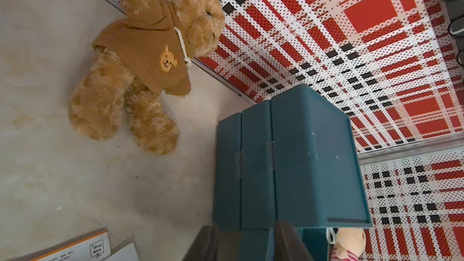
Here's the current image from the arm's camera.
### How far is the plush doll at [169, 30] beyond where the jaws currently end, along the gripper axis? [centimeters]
30.8

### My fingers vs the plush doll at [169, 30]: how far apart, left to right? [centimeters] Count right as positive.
-11.4

